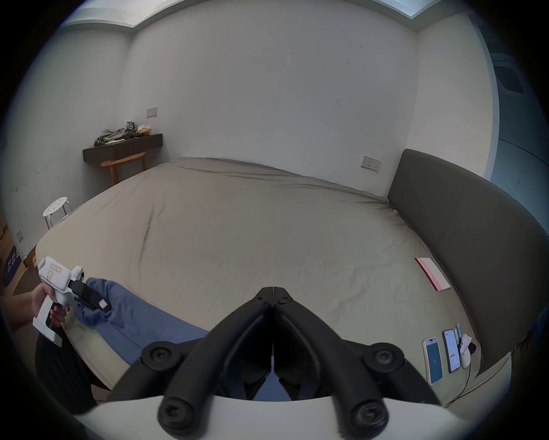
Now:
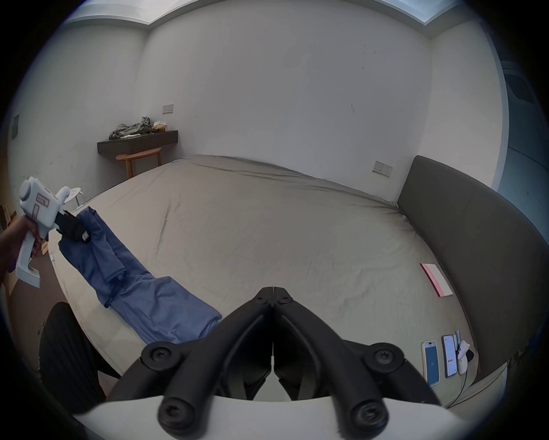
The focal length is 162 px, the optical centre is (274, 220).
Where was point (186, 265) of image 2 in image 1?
[169, 274]
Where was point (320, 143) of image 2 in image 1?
[307, 140]
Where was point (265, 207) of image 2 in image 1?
[251, 208]
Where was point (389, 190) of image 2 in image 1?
[378, 185]
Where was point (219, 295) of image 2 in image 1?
[204, 304]
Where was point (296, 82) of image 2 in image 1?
[280, 80]
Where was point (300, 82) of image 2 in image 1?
[285, 79]
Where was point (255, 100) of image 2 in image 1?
[239, 99]
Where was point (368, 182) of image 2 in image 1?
[357, 178]
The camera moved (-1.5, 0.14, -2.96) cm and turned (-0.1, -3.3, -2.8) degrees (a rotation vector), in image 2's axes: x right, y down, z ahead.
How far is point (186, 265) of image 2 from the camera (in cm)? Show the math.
In image 1: (169, 274)
Lens distortion: too large to triangulate
Depth ≈ 40.2 cm
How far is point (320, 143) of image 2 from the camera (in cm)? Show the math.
In image 1: (307, 140)
Lens distortion: too large to triangulate
Depth ≈ 118.8 cm
